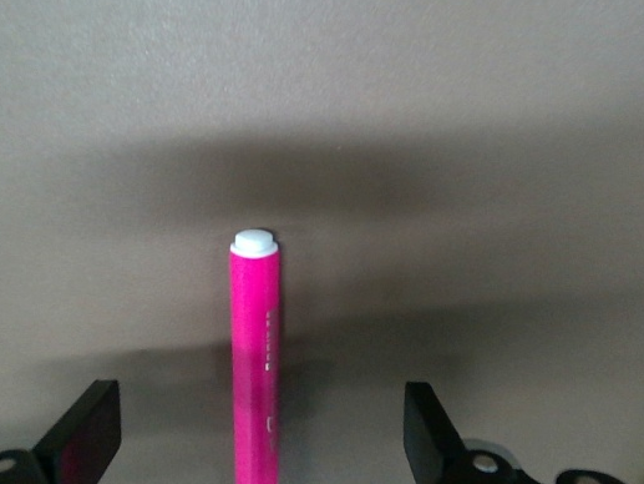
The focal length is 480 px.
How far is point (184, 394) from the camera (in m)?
0.169
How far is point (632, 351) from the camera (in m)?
0.174
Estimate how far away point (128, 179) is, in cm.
15.0
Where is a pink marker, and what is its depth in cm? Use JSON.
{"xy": [253, 366], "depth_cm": 15.6}
